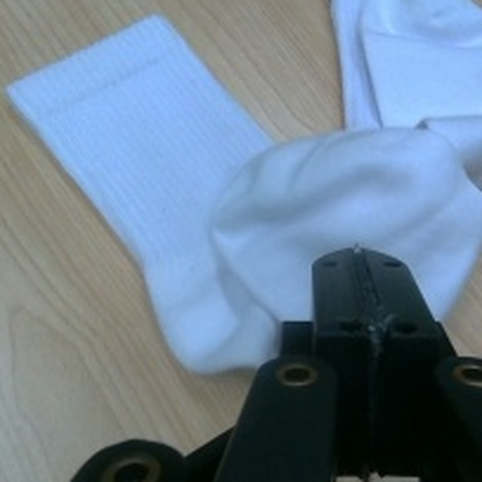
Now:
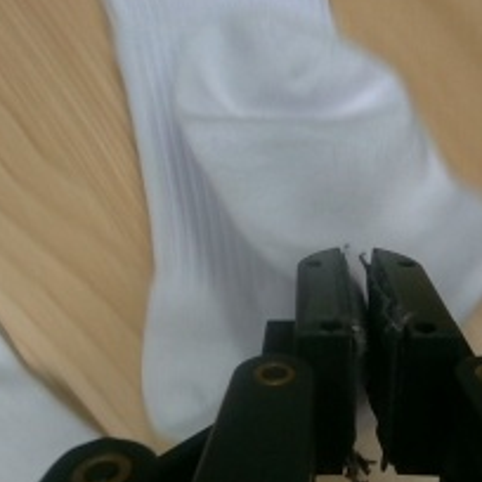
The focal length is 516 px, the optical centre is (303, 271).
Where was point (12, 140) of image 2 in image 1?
[277, 109]
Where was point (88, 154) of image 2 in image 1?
[324, 121]
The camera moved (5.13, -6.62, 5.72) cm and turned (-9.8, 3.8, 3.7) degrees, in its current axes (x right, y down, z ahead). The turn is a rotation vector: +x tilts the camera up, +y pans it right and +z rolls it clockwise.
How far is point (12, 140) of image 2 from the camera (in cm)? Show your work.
Match in image 1: (277, 109)
Lens distortion: small
With the camera's turn undone = (277, 109) rotated by (9.8, -3.8, -3.7) degrees = (225, 7)
Shift in x = 225 - 12 = 213 px
Pixels from centre = 225 - 303 = -78 px
Depth = (focal length × move right - pixels from centre × move ahead) / shift = (516 × 5.13 - (-78) × 5.72) / 213 = (2647.08 - (-446.16)) / 213 = 3093.24 / 213 = 14.5 cm
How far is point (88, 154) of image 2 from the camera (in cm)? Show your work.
Match in image 1: (324, 121)
Lens distortion: small
With the camera's turn undone = (324, 121) rotated by (9.8, -3.8, -3.7) degrees = (277, 19)
Shift in x = 277 - 88 = 189 px
Pixels from centre = 277 - 303 = -26 px
Depth = (focal length × move right - pixels from centre × move ahead) / shift = (516 × 5.13 - (-26) × 5.72) / 189 = (2647.08 - (-148.72)) / 189 = 2795.8 / 189 = 14.8 cm
